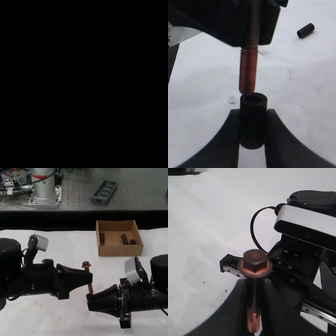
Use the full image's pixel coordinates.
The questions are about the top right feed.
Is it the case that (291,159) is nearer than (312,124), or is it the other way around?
(291,159)

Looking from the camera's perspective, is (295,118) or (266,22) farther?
(295,118)

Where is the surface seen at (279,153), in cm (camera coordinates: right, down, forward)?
(1.1, 2.8, 7.1)

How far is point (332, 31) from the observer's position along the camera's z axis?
34.7cm

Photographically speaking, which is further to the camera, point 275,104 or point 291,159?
point 275,104

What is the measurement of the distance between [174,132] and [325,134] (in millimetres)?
227

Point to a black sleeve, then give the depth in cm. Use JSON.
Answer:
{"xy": [253, 116], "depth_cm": 10.3}

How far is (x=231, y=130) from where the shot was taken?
8.9cm

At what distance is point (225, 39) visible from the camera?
0.082 metres

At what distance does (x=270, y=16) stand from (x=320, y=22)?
356mm

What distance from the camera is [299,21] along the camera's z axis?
1.397 feet

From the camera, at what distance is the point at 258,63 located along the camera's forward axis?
1.149 ft

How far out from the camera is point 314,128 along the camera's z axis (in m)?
0.210

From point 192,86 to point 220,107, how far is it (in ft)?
0.371

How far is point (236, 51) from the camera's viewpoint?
0.417m

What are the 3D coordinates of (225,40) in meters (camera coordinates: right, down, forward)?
(-0.013, -0.021, 0.083)

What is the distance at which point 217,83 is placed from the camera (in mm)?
345

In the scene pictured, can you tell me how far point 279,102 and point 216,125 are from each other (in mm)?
102
